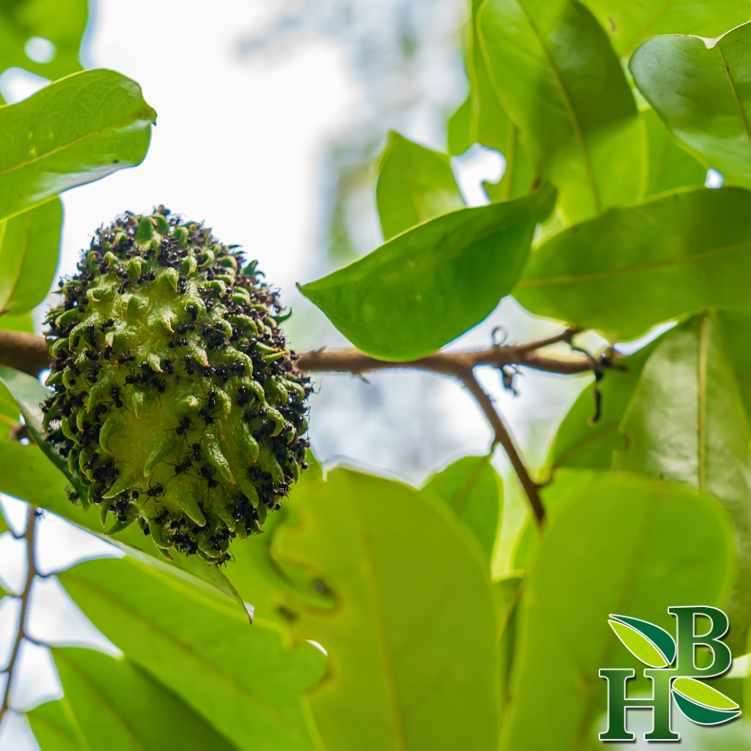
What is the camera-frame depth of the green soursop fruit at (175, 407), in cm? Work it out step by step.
Edges: (166, 210), (166, 556)
Physical span parallel to the image plane ≈ 10.9 cm
Span in the image = 556 - 210 = 346 px
Focal length ≈ 2820 px
Distance from the camera = focal length * physical span / span in the image = 2820 * 10.9 / 346 = 88.8 cm
